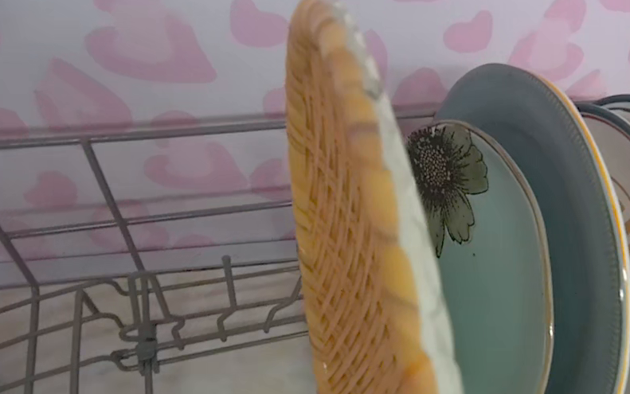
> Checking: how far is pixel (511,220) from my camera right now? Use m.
0.256 m
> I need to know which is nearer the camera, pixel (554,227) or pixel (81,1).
pixel (554,227)
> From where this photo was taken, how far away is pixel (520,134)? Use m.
0.263 m
